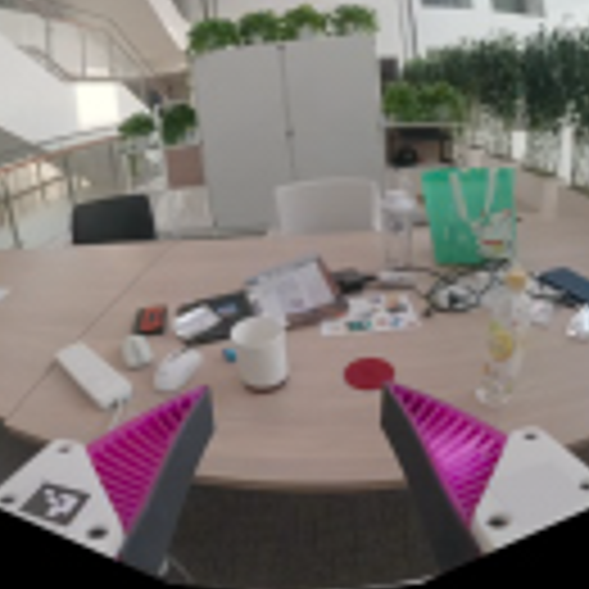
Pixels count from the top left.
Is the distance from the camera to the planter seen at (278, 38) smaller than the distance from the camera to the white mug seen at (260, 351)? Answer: No.
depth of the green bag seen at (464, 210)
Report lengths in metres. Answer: That's 0.955 m.
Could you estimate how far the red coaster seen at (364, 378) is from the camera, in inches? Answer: I'd estimate 26.7 in.
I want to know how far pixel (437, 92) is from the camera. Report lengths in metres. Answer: About 2.948 m from the camera.
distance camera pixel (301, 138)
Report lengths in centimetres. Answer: Somewhere near 313.8 cm.
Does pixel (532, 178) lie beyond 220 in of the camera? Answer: No.
